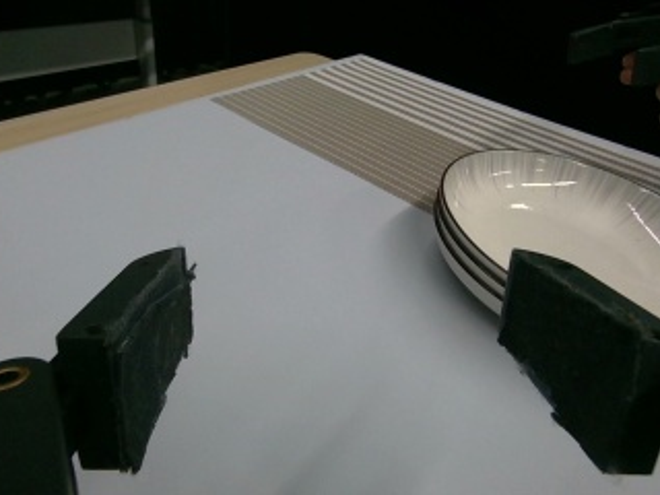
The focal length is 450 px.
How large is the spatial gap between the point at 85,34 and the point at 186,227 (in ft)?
5.469

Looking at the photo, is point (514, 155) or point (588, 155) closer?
point (514, 155)

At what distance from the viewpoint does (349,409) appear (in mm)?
213

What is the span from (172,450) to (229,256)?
0.126m

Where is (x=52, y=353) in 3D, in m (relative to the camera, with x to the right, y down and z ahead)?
(-0.131, 0.050, 0.204)

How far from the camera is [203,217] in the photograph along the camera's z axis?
30.7 centimetres

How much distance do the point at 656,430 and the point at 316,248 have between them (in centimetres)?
23.9

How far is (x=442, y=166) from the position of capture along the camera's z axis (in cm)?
42.7

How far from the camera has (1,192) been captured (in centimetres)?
28.9

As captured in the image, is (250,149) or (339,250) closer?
(339,250)

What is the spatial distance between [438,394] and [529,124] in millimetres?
422

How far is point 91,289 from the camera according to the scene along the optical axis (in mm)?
240

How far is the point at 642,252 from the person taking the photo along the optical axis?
319 mm

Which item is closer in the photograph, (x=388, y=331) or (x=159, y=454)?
(x=159, y=454)

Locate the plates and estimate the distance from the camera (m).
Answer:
(592, 221), 0.343 m

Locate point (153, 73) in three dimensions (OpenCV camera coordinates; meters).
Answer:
(-0.710, -0.702, 1.761)

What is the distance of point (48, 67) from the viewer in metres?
1.514

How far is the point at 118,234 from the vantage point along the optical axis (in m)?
0.278
